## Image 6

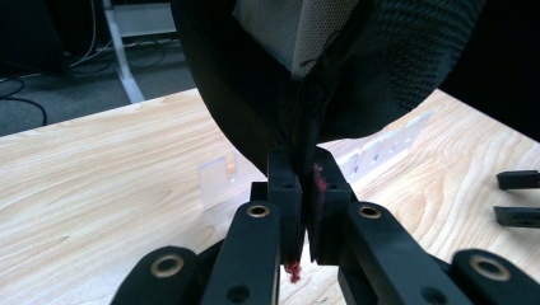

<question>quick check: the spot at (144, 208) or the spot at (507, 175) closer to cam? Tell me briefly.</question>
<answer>The closer one is the spot at (144, 208).</answer>
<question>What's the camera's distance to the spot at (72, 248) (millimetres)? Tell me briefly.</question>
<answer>Depth: 246 mm.</answer>
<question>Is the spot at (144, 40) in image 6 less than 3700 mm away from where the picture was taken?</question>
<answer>yes</answer>
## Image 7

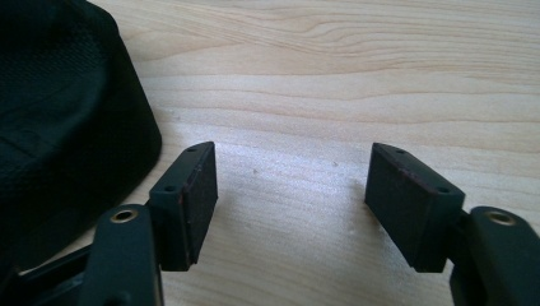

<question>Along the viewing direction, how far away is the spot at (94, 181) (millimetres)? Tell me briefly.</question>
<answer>It's about 98 mm away.</answer>
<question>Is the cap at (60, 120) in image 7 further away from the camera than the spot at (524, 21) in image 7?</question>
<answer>no</answer>
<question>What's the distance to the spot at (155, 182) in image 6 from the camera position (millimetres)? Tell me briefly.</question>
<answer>The spot at (155, 182) in image 6 sits about 308 mm away.</answer>
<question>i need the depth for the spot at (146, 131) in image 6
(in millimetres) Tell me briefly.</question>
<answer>Depth: 365 mm.</answer>
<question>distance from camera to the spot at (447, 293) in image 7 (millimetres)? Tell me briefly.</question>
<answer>It's roughly 91 mm from the lens.</answer>
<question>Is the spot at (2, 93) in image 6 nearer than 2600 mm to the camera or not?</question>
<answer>yes</answer>
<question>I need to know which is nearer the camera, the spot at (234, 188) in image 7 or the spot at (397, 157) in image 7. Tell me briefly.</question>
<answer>The spot at (397, 157) in image 7 is closer to the camera.</answer>
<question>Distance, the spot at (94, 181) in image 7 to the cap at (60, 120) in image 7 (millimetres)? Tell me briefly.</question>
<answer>That's roughly 24 mm.</answer>
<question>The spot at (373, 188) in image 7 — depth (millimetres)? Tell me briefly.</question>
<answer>It's about 88 mm away.</answer>
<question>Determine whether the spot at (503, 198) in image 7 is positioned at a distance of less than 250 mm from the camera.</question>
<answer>yes</answer>
